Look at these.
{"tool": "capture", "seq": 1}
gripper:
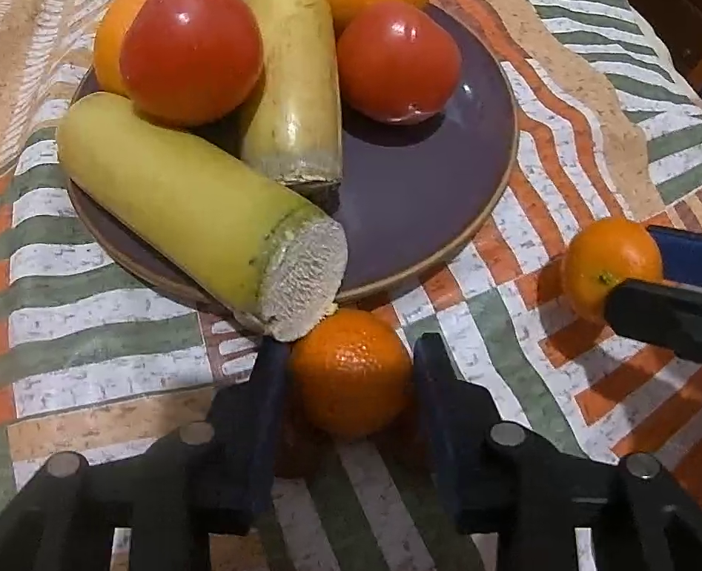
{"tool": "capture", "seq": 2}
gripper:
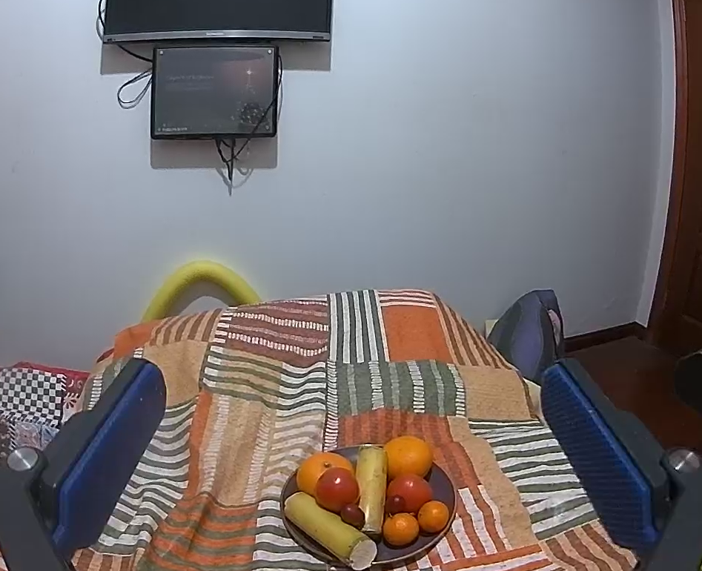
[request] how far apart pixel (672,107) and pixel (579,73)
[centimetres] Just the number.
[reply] 61.0
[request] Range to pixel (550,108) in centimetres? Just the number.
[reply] 156.8
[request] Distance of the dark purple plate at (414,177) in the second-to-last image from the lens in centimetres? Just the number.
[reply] 16.8
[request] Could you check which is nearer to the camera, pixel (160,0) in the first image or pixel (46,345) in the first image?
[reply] pixel (160,0) in the first image
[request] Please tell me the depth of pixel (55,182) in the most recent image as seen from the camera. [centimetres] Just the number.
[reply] 122.4
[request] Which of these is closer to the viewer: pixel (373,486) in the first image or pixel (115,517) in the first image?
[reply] pixel (115,517) in the first image
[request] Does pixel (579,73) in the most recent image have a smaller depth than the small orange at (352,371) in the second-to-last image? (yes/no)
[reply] No
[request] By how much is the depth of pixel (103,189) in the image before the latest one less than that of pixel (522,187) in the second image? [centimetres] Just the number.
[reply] 152.1
